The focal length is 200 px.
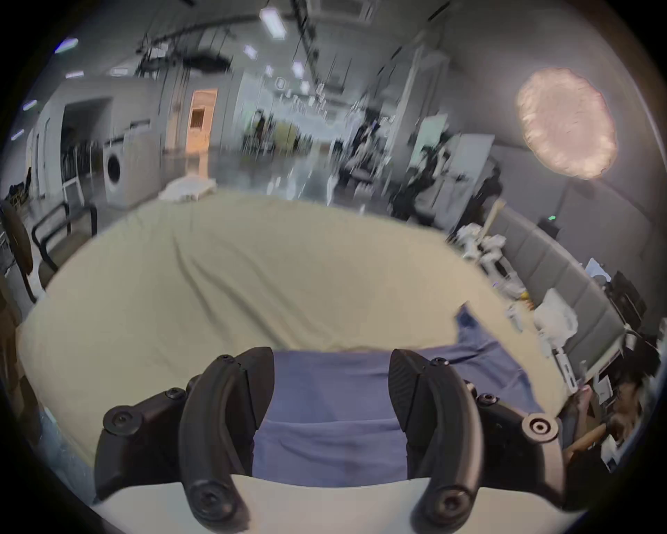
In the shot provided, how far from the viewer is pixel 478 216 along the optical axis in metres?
2.774

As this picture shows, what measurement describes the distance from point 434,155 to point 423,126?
215.1cm

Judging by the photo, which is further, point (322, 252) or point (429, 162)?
point (429, 162)

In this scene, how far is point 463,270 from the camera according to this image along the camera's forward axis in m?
0.778

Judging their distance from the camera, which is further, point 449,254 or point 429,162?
point 429,162

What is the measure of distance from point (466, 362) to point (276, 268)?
507 mm

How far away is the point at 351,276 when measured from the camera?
51.8 centimetres

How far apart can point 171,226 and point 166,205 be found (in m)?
0.237

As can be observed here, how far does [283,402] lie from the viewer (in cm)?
22.8

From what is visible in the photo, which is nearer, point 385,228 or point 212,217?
point 212,217

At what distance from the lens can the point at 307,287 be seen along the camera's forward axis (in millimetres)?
440

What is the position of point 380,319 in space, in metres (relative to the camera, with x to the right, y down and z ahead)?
(0.103, 0.113, 0.413)

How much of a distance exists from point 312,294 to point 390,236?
55.1 cm

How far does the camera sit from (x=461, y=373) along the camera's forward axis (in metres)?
0.325

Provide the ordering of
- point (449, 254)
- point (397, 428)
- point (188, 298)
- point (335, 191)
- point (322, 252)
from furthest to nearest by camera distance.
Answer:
point (335, 191) > point (449, 254) > point (322, 252) > point (188, 298) > point (397, 428)

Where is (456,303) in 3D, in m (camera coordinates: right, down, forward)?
(0.390, 0.113, 0.541)

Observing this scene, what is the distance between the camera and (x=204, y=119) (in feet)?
14.054

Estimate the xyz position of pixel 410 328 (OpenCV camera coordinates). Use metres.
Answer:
(0.173, 0.138, 0.411)

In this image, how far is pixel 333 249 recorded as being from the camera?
611mm

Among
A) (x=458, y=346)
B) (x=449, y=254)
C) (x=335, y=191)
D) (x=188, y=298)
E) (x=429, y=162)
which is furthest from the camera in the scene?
(x=335, y=191)

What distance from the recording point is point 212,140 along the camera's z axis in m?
4.763

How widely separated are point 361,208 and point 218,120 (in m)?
5.857

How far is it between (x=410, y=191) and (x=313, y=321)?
9.159 feet
